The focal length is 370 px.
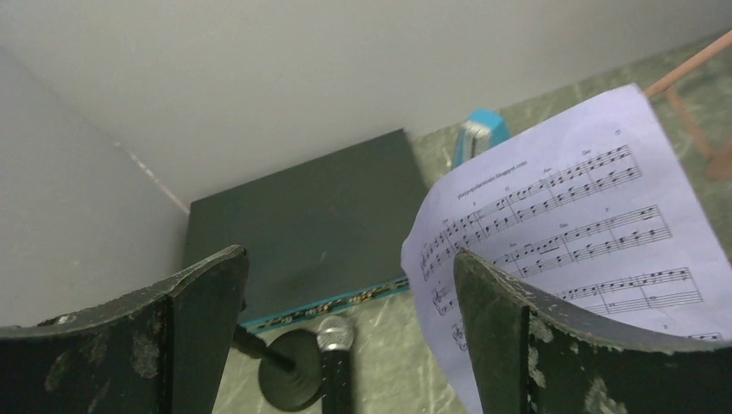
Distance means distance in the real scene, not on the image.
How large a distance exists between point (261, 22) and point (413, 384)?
0.541 meters

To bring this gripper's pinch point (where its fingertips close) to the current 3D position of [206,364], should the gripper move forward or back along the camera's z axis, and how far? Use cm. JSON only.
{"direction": "back", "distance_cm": 3.9}

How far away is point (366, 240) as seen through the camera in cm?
57.2

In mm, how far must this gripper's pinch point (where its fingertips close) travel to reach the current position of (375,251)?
411

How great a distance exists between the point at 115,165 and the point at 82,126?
7.3 cm

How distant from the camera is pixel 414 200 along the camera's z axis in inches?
23.19

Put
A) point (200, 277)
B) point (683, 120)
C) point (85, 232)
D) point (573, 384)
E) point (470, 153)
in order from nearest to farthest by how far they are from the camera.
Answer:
1. point (573, 384)
2. point (200, 277)
3. point (470, 153)
4. point (85, 232)
5. point (683, 120)

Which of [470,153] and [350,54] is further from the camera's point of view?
[350,54]

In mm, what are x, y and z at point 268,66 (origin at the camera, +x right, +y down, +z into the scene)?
(-152, -224, 582)

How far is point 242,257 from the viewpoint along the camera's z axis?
0.143m

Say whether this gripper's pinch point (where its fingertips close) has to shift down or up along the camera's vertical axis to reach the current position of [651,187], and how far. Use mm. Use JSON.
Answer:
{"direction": "up", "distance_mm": 30}

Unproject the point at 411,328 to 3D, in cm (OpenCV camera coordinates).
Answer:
(6.5, 16.6, 52.1)

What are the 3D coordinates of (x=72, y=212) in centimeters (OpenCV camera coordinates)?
(-40.4, 0.4, 50.8)

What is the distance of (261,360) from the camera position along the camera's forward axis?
0.537 m

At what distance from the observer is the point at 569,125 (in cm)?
23.8

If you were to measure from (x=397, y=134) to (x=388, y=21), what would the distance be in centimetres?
19.2

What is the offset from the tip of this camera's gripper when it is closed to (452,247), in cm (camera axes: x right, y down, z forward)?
(6.7, 0.9, 10.9)

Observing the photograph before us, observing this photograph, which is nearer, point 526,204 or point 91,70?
point 526,204

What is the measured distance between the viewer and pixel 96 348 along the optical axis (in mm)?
65

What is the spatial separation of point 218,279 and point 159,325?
3.4 cm

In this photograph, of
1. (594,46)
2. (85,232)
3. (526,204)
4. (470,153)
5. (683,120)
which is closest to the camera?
(526,204)

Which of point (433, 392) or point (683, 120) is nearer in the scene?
point (433, 392)

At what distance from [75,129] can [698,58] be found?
82.7 cm

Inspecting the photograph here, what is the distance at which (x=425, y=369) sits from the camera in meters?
0.485

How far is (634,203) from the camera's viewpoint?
22.1 cm

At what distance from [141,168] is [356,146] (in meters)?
0.397

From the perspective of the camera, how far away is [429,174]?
0.667m
